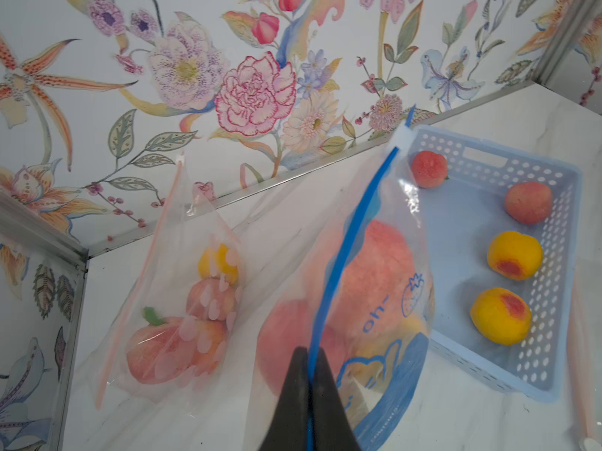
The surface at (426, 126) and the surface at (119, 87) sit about 49.8 cm from each other.
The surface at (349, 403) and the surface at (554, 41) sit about 92.6 cm from each other.
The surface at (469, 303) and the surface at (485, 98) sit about 56.1 cm from each other.
